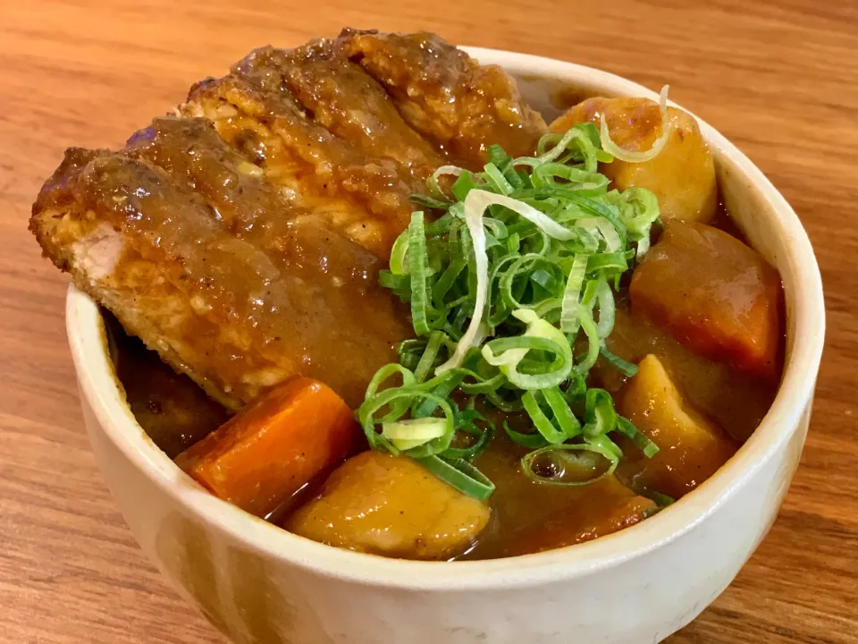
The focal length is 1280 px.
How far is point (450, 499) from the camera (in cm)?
23.8
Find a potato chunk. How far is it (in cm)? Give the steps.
Pixel: (390, 511)
Opposite edges: (300, 507), (488, 520)
Span in the image = sqrt((488 - 300)**2 + (520 - 507)**2) = 188 px
Actual span ~ 3.4 cm
Depth = focal length * actual span / span in the image = 1280 * 3.4 / 188 = 23.1 cm
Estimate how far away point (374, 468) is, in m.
0.239
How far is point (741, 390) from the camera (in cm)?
26.9
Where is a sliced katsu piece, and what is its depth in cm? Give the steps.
Pixel: (277, 207)
Opposite edges: (102, 303), (509, 78)
Span in the image = sqrt((509 - 102)**2 + (303 - 78)**2) = 465 px
Actual span ~ 9.8 cm
Depth = focal length * actual span / span in the image = 1280 * 9.8 / 465 = 27.0 cm
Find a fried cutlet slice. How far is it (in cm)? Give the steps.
Pixel: (215, 281)
Opposite edges: (38, 198), (392, 359)
Span in the image = sqrt((392 - 38)**2 + (359 - 198)**2) = 389 px
Actual span ~ 7.8 cm
Depth = focal length * actual span / span in the image = 1280 * 7.8 / 389 = 25.7 cm
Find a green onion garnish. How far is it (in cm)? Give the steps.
Pixel: (514, 313)
Opposite edges: (460, 488), (578, 123)
Span in the image = sqrt((578 - 460)**2 + (488 - 123)**2) = 384 px
Actual span ~ 7.7 cm
Depth = focal length * actual span / span in the image = 1280 * 7.7 / 384 = 25.7 cm
